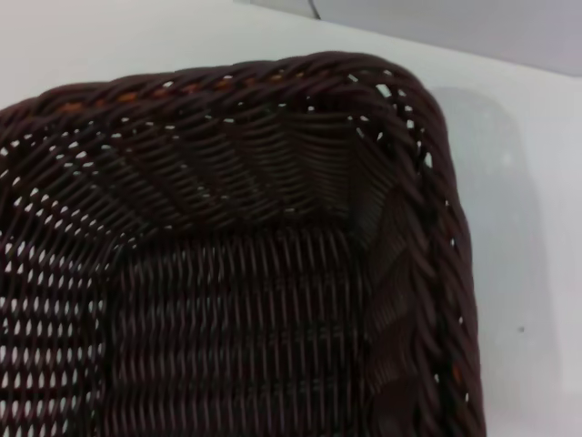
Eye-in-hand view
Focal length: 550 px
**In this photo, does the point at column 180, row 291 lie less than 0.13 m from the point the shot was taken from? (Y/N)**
N.

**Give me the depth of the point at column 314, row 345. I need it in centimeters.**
Looks like 26.0 cm.

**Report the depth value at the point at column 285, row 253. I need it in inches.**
Approximately 10.9 in.

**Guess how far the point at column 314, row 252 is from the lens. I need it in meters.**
About 0.272 m.

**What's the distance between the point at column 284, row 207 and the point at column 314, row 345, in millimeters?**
About 69 mm, straight-line.

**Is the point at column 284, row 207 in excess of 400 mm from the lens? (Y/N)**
N.

